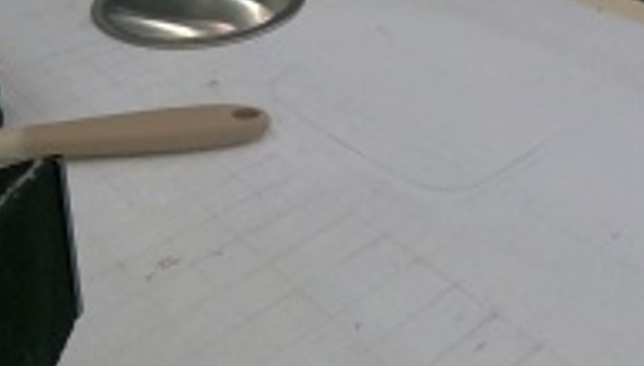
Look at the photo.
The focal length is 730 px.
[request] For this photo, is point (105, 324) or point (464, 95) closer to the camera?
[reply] Point (105, 324).
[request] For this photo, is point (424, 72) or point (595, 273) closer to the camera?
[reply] Point (595, 273).
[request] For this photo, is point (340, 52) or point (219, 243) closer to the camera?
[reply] Point (219, 243).
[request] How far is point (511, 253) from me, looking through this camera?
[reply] 29.8 centimeters.
